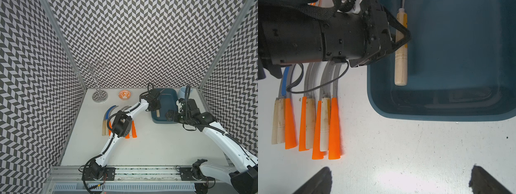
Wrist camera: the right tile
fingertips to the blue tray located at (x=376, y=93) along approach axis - 18.4 centimeters
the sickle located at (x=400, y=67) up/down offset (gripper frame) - Up: 0.8 centimeters
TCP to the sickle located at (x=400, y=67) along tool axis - 19.3 centimeters
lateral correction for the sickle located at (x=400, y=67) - Right
